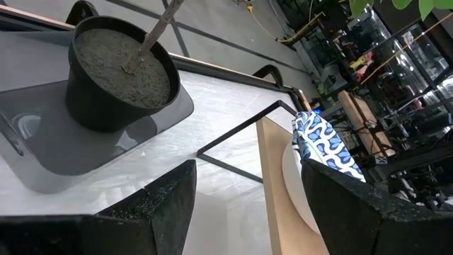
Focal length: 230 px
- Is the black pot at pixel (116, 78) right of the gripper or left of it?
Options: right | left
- left
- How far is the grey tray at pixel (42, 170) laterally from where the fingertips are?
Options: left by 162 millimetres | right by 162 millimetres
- left by 162 millimetres
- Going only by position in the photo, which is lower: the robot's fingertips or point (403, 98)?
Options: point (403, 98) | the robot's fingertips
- the robot's fingertips
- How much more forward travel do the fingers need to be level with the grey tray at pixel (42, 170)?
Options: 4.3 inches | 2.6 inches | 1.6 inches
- 2.6 inches
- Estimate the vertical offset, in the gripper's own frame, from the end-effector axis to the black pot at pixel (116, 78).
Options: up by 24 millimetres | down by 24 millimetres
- up by 24 millimetres
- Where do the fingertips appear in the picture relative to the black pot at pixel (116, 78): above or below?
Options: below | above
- below
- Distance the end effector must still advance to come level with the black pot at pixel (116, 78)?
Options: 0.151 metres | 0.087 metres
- 0.151 metres
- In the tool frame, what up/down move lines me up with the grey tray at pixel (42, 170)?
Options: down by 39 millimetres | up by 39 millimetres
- down by 39 millimetres
